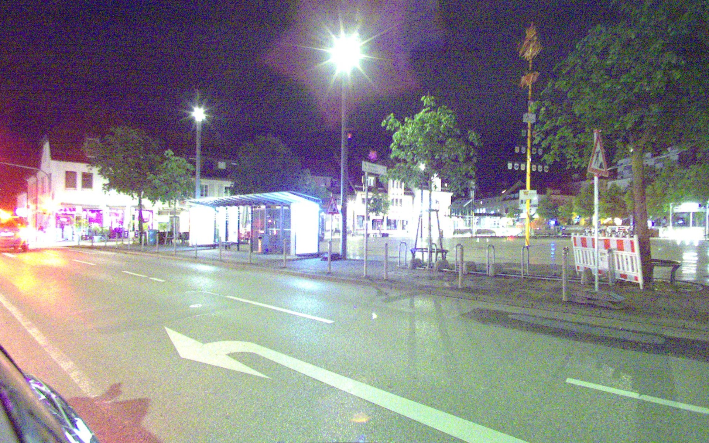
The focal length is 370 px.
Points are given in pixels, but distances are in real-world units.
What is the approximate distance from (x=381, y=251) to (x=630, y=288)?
11819 mm

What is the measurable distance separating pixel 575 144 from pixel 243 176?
29366mm

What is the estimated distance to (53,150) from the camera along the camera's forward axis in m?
32.7

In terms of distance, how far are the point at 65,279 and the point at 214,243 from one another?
31.8 feet

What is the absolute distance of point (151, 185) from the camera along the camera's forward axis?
25893 millimetres

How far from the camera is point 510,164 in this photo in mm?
22624

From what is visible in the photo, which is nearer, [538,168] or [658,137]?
[658,137]

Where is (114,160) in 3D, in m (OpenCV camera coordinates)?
(-15.78, -3.93, 24.76)

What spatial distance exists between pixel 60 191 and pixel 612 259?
39697 mm

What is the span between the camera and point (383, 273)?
417 inches

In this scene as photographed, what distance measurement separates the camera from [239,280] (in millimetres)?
9697

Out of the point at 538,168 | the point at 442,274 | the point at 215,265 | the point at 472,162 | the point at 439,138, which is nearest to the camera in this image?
the point at 442,274

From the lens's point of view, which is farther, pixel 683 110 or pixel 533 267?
pixel 533 267

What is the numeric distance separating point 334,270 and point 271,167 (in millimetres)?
22483

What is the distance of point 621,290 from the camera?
7.47 meters

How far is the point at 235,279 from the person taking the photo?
9.92 metres

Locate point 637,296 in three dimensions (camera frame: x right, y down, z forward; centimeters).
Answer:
(553, 141, 706)

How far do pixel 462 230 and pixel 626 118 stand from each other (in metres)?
39.6

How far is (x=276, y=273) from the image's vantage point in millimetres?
11094

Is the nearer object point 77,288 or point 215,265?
point 77,288

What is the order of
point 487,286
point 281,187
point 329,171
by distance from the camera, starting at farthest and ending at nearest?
point 329,171, point 281,187, point 487,286

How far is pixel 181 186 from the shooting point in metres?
24.9

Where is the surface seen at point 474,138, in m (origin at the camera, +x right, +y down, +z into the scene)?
(4.02, -2.53, 11.82)
